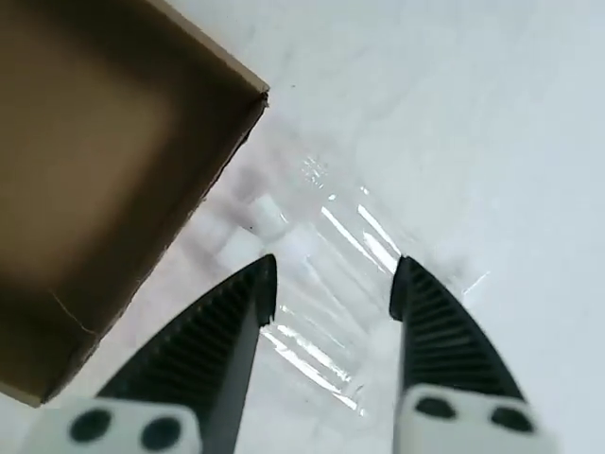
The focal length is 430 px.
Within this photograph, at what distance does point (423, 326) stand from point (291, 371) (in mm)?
152

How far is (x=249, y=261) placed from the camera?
8.89 inches

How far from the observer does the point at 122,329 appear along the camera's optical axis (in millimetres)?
215

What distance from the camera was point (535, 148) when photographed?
0.266m

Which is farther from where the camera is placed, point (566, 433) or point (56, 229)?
point (566, 433)

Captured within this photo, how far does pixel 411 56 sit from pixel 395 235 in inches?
4.06

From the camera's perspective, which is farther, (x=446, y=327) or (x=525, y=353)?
(x=525, y=353)

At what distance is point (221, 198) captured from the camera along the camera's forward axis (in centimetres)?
22.1

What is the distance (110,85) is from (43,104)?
3.1 cm

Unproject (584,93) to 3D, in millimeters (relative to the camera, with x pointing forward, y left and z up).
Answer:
(272, -175, 85)

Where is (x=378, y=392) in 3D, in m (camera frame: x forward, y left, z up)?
(0.252, -0.040, -0.098)

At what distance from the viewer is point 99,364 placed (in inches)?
8.38

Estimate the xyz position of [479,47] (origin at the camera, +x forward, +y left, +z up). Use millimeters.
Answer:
(254, -100, 107)

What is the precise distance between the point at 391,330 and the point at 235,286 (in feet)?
0.507

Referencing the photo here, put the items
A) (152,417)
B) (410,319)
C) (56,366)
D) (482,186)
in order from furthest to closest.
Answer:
(482,186), (56,366), (410,319), (152,417)

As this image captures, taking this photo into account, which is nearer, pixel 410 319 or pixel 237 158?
pixel 410 319

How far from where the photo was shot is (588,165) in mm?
276

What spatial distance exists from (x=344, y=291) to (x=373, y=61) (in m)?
0.130

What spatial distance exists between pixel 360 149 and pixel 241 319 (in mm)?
153

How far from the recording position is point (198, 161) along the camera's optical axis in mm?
215

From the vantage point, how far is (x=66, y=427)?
7.1 centimetres

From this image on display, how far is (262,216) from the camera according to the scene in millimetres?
226

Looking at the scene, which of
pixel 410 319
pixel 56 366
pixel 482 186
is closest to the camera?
pixel 410 319
